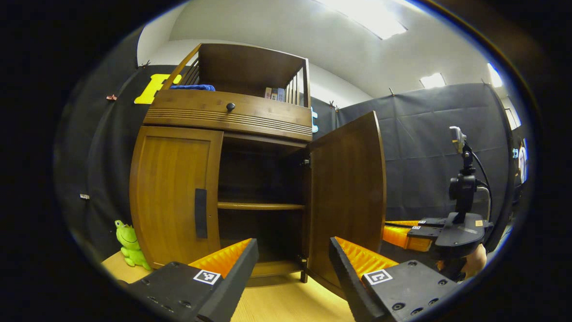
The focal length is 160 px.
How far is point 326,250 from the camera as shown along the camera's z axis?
0.356 metres

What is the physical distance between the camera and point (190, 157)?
376mm

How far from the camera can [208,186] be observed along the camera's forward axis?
38.2 cm

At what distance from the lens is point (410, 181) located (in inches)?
34.09

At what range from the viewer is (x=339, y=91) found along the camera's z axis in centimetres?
202.5

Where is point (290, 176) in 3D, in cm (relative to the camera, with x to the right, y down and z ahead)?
(1.7, 7.4, 65.4)

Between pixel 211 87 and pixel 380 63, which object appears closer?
pixel 211 87

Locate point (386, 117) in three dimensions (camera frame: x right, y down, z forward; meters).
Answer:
(0.853, -0.430, 1.088)

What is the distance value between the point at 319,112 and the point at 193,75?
1.147 meters

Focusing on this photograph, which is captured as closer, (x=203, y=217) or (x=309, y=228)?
(x=203, y=217)

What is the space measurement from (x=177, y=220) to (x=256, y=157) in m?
0.520

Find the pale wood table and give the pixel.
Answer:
[275, 314]

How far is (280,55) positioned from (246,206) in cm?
84.3

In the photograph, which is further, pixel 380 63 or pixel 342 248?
pixel 380 63

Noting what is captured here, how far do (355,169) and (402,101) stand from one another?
1.249m

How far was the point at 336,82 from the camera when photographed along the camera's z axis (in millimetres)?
2082

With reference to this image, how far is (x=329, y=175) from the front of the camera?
15.55 inches

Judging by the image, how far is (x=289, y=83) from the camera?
2.964ft
